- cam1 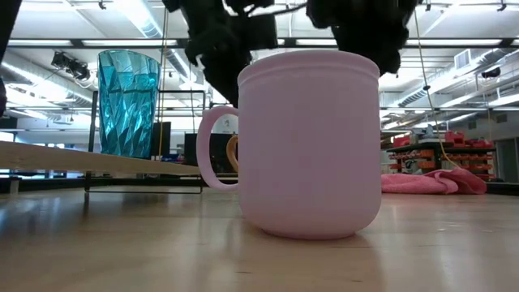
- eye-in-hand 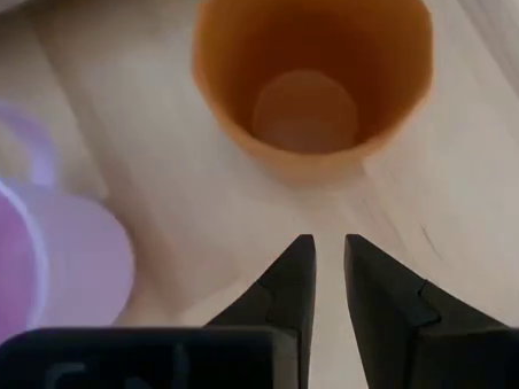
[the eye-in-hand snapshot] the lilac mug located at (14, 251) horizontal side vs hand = left
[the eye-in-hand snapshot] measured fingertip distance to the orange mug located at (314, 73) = 5.9 in
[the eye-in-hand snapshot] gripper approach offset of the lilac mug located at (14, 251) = 3.2 in
